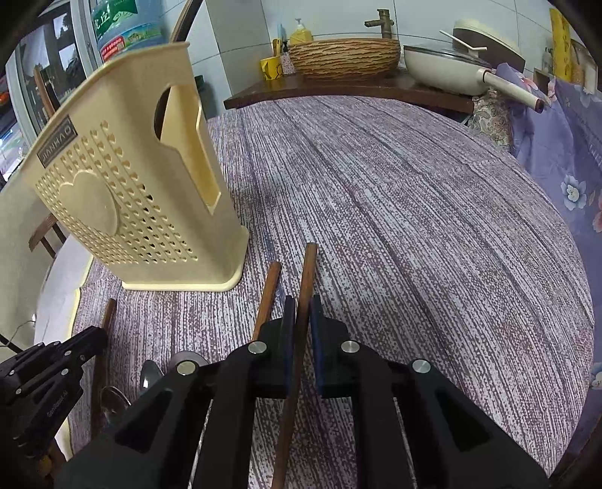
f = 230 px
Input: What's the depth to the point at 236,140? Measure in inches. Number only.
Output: 13.2
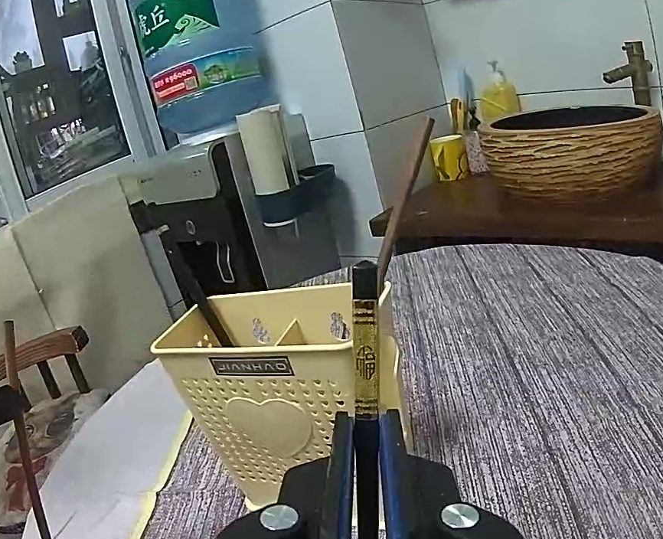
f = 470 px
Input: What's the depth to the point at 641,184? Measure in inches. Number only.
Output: 29.1
